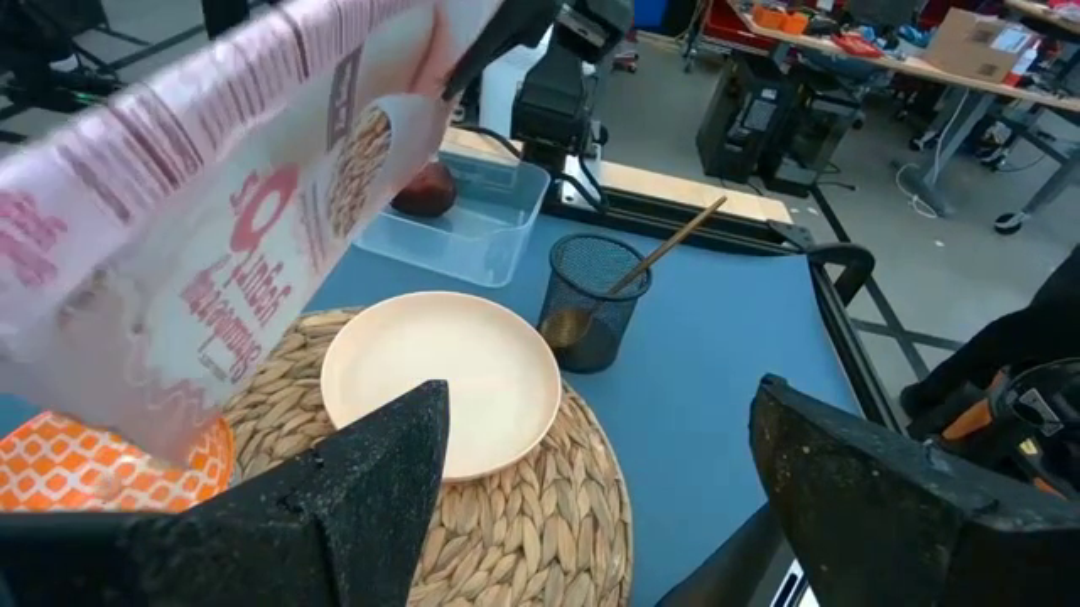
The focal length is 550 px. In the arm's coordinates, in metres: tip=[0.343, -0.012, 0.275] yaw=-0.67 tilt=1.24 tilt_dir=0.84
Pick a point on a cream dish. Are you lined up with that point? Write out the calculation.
Cream dish: at (481, 371)
Spot straight below the gripper: below the image
Error right in the image ~ -0.016 m
Error up in the image ~ 0.245 m
Image right, in the arm's axes = (cos(yaw), sin(yaw)) = (cos(-0.67), sin(-0.67)) = (0.784, -0.621)
Image up, in the arm's axes = (-sin(yaw), cos(yaw)) = (0.621, 0.784)
Move = error right * image right + error up * image up = -0.016 * (0.784, -0.621) + 0.245 * (0.621, 0.784) = (0.140, 0.202) m
Target = tip + move = (0.343, -0.012) + (0.140, 0.202) = (0.483, 0.190) m
Length of the move = sqrt(0.140**2 + 0.202**2) = 0.246 m
Lined up (within 0.02 m)? 0.246 >= 0.02, so no
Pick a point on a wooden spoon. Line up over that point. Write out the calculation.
Wooden spoon: at (657, 253)
Spot straight below the gripper: below the image
Error right in the image ~ 0.115 m
Error up in the image ~ 0.309 m
Image right, in the arm's axes = (cos(yaw), sin(yaw)) = (cos(-0.67), sin(-0.67)) = (0.784, -0.621)
Image up, in the arm's axes = (-sin(yaw), cos(yaw)) = (0.621, 0.784)
Move = error right * image right + error up * image up = 0.115 * (0.784, -0.621) + 0.309 * (0.621, 0.784) = (0.282, 0.171) m
Target = tip + move = (0.343, -0.012) + (0.282, 0.171) = (0.625, 0.159) m
Length of the move = sqrt(0.282**2 + 0.171**2) = 0.330 m
Lined up before the move (within 0.02 m)? 0.330 >= 0.02, so no
